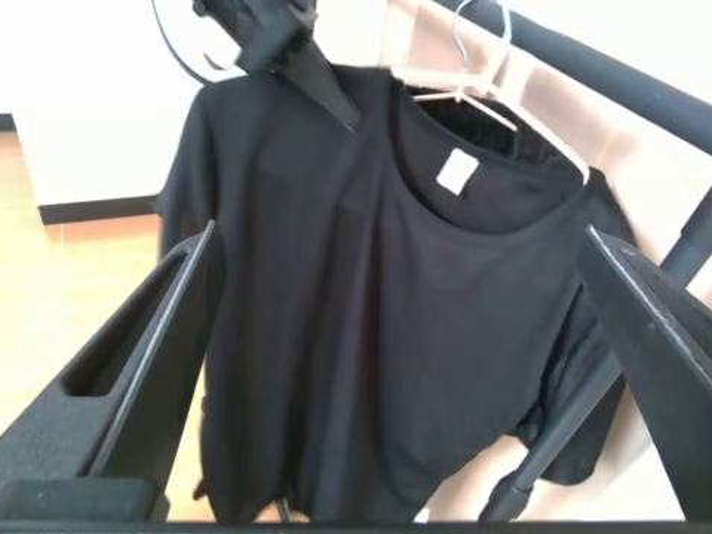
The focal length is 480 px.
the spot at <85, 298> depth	150.2 cm
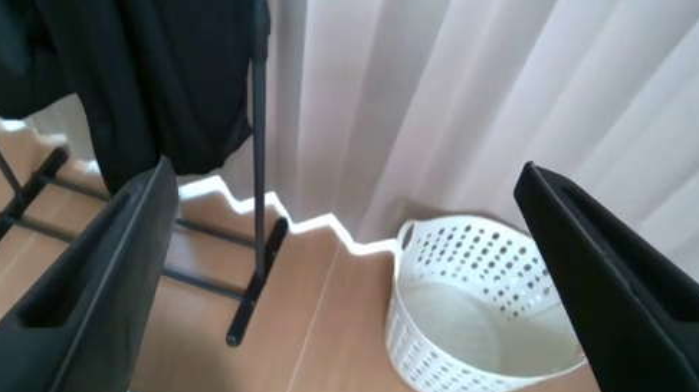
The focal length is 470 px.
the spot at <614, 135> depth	88.8 cm
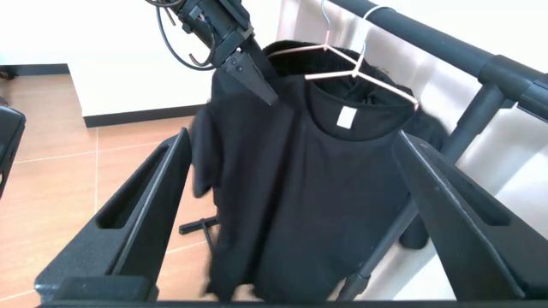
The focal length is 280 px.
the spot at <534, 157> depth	38.2 cm
